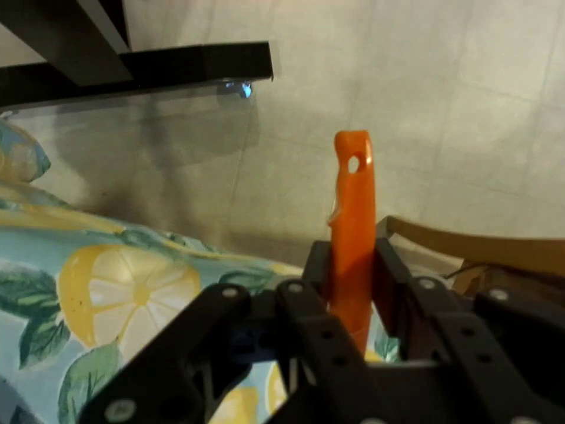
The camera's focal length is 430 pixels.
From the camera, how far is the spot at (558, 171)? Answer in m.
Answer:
Around 1.090 meters.
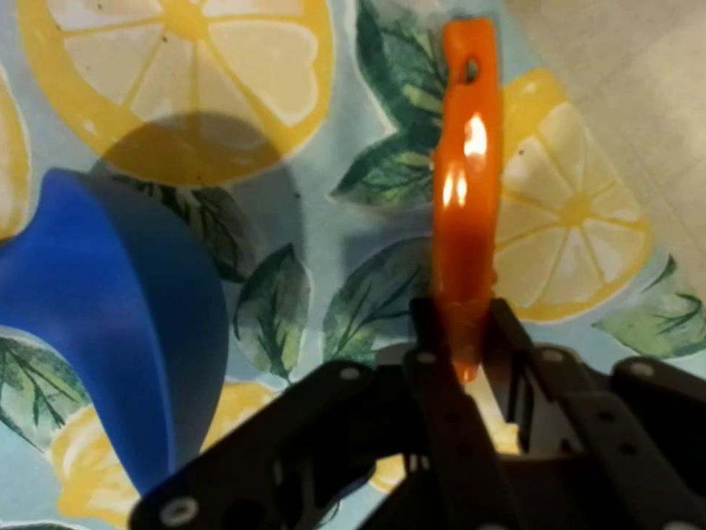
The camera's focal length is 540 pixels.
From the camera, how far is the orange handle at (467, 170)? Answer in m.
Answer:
Around 0.143 meters.
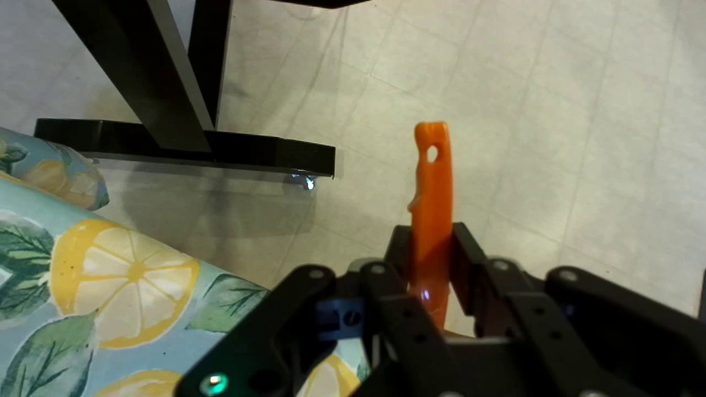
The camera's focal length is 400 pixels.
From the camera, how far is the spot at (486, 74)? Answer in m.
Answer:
Around 1.242 meters.
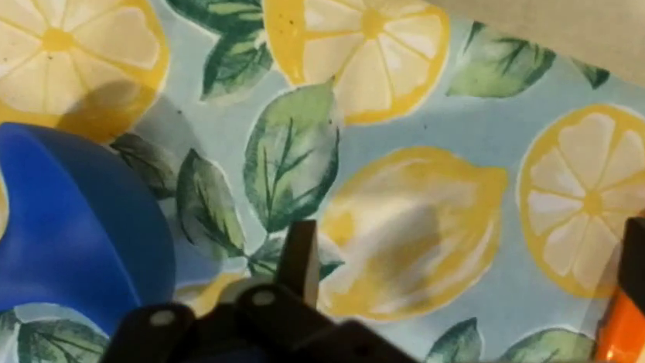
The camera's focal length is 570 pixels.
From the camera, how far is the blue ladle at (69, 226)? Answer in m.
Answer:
Around 0.213 meters.
